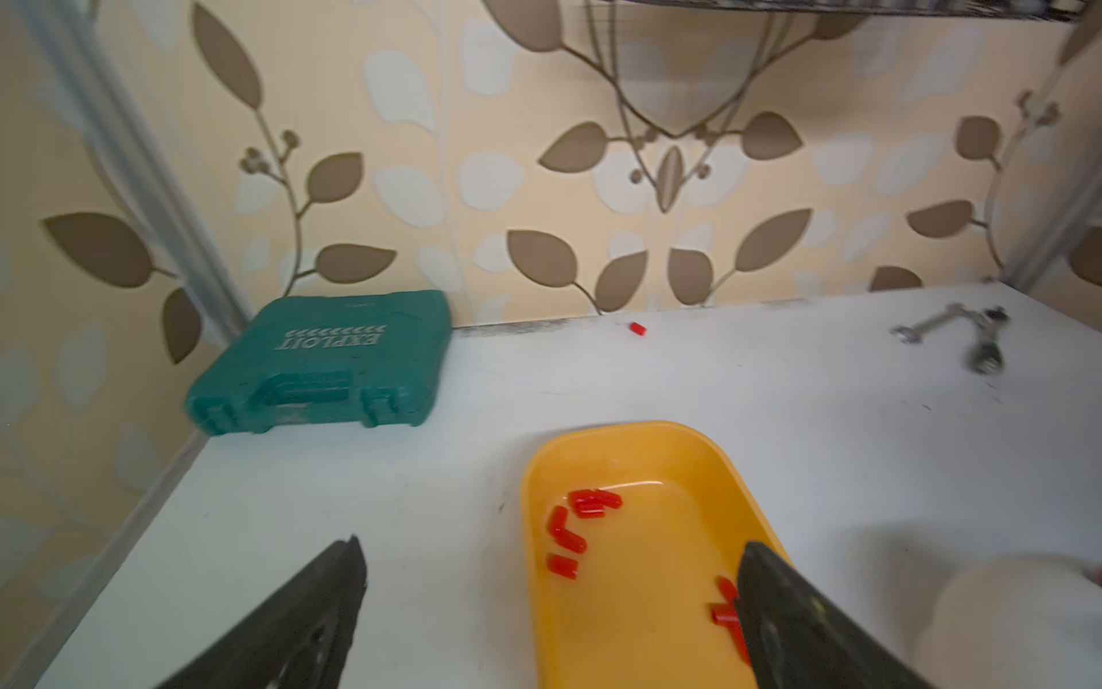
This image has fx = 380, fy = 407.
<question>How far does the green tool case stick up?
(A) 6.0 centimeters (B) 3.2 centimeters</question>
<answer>(A)</answer>
